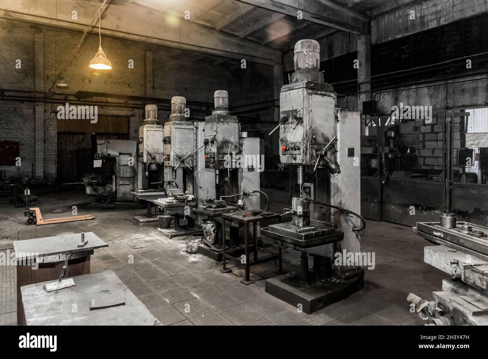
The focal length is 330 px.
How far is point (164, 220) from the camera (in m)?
6.488
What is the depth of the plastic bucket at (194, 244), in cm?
505.1
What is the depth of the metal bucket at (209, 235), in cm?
490.6
